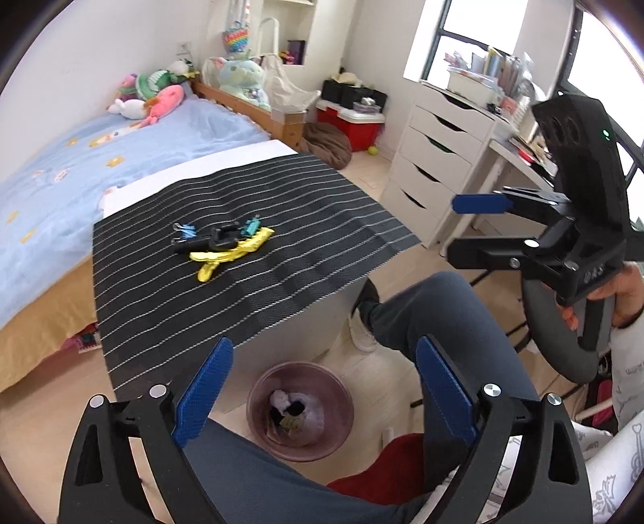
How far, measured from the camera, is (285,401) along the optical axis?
558 millimetres

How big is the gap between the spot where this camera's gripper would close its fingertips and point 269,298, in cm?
13.1

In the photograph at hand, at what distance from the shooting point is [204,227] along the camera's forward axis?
0.950 feet

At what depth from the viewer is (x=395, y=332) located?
0.431 metres

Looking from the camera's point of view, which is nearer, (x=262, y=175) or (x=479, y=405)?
(x=479, y=405)

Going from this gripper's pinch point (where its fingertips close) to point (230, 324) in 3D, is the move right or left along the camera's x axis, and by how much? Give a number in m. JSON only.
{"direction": "left", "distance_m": 0.091}

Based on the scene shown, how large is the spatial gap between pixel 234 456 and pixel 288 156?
0.498 meters

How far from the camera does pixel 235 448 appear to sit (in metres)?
0.214

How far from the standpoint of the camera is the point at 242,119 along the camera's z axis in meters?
0.591

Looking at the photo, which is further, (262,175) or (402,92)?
(402,92)

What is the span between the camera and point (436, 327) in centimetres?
31.1

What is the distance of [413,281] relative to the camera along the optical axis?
982 mm

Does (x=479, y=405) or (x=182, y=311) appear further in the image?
(x=182, y=311)

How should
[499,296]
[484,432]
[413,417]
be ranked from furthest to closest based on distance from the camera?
[499,296] → [413,417] → [484,432]

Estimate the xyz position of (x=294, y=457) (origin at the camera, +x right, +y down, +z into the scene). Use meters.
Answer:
(-0.056, 0.336, 0.357)

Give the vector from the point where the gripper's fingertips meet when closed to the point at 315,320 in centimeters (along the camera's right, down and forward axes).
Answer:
(-1.8, 5.4, 32.2)

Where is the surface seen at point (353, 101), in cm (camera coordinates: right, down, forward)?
(18.4, -111.3, 133.1)

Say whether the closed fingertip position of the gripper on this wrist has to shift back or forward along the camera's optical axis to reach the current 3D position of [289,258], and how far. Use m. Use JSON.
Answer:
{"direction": "forward", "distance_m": 0.154}

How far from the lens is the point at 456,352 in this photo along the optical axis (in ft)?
0.892

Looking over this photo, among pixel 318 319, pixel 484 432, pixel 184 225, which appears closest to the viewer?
pixel 484 432

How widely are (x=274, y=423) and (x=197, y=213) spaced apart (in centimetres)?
51.0

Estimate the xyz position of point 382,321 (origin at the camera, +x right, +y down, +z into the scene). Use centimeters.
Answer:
(12.1, 10.1, 50.5)

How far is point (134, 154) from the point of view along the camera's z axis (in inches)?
21.32

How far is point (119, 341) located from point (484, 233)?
1686 mm

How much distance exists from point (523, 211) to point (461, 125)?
0.808 m

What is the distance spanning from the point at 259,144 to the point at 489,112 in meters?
0.795

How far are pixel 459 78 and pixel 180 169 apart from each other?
104.1cm
